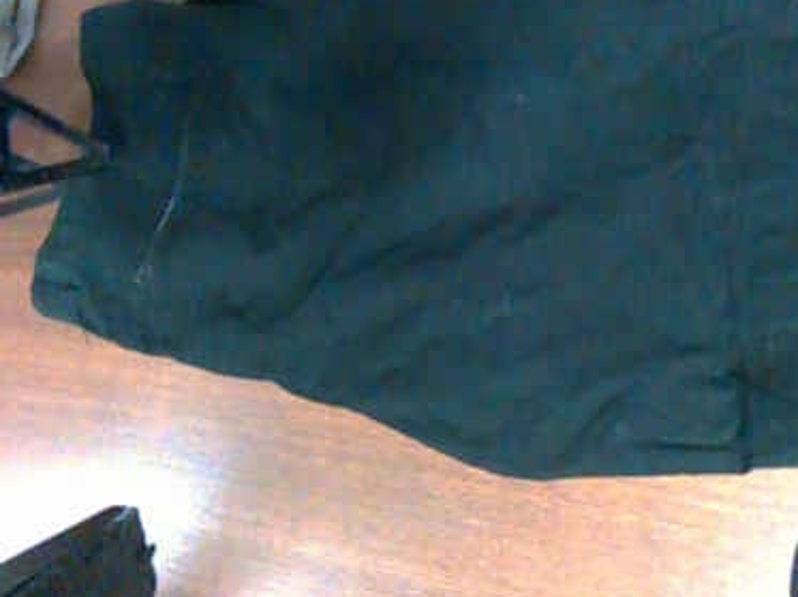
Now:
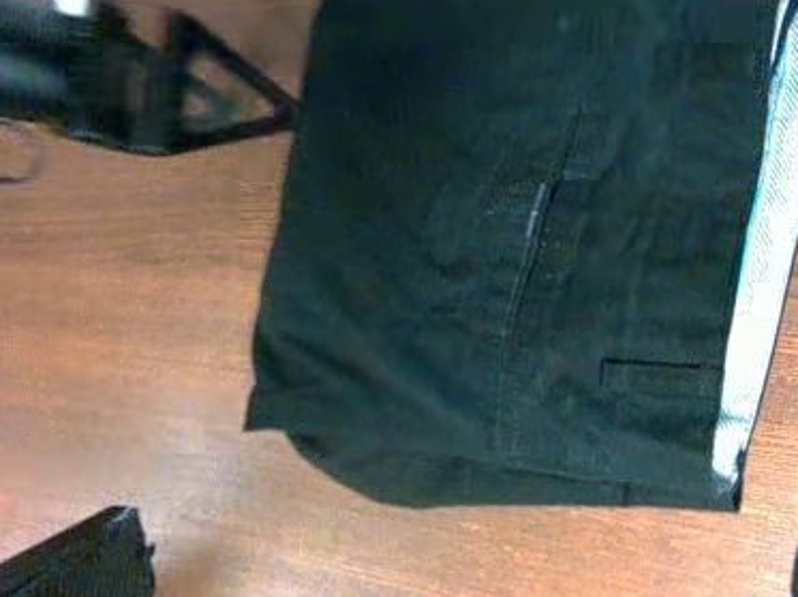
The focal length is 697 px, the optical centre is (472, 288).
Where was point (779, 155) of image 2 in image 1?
hidden
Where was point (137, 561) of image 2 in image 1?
on the gripper
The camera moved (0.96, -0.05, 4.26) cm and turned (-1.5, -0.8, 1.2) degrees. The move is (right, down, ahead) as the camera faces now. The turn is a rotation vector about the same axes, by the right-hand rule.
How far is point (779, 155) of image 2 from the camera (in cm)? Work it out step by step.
Match in image 1: hidden, so can't triangulate
Depth by eye ~ 33.0 cm
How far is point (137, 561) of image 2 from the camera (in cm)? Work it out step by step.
Match in image 1: it moves with the camera, so can't triangulate
Depth by eye ~ 9.3 cm
